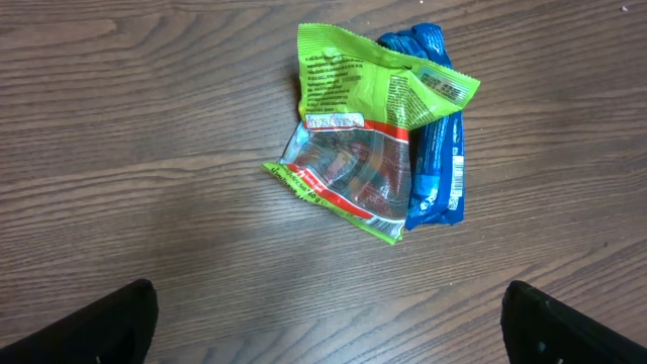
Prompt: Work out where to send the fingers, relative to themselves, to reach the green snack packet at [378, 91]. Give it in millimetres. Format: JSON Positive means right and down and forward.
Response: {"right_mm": 40, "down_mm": -26, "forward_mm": 181}

